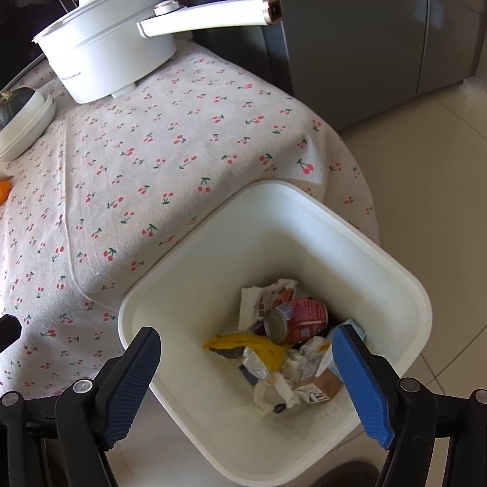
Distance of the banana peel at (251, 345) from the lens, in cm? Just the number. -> 36.3
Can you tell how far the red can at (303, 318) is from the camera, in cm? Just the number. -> 38.0
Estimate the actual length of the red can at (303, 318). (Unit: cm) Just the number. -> 9.8
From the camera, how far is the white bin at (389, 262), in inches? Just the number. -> 8.4
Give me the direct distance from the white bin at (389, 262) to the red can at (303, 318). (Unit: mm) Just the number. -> 193
